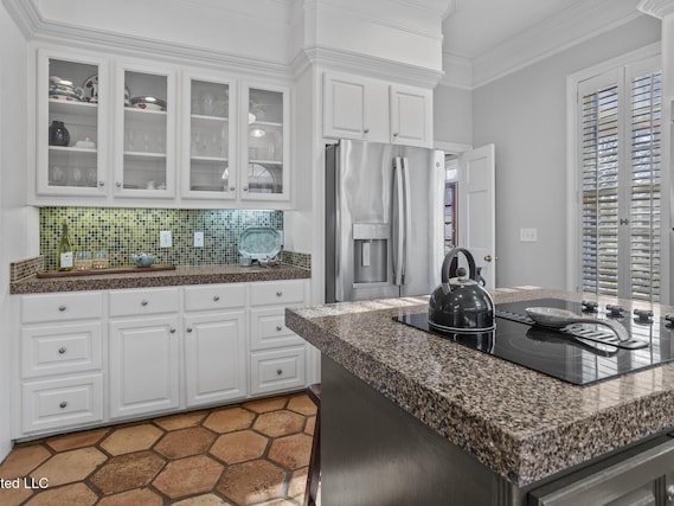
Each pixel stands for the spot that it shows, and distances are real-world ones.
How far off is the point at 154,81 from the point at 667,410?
10.1 ft

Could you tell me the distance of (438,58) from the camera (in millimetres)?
3315

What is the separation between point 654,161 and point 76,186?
3.85 m

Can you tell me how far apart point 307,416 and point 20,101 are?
2.53 m

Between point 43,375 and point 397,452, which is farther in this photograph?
point 43,375

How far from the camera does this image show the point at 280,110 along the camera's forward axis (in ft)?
10.3

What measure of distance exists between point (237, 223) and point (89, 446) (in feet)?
5.81

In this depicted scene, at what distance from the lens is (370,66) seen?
3043mm

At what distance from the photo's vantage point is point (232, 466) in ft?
6.72

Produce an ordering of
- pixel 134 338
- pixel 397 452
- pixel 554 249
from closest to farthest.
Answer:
pixel 397 452, pixel 134 338, pixel 554 249

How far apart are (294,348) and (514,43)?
3.36 meters

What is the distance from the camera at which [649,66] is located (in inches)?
115

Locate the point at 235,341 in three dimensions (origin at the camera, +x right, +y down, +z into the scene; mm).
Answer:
(-679, 590, 2705)

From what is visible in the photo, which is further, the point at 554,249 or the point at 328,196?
the point at 554,249

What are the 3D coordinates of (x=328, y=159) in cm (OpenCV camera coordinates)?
(-6, -66, 288)

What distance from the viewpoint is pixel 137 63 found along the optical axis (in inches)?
105

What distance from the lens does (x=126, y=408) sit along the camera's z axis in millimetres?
2419

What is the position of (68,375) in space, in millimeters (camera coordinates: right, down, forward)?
(-1521, 690, 2268)

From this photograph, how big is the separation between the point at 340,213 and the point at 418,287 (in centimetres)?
82

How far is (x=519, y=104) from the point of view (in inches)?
152

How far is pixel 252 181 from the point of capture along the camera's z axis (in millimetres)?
3035

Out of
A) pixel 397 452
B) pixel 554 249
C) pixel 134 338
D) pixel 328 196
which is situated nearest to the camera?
pixel 397 452

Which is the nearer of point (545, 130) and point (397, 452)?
point (397, 452)
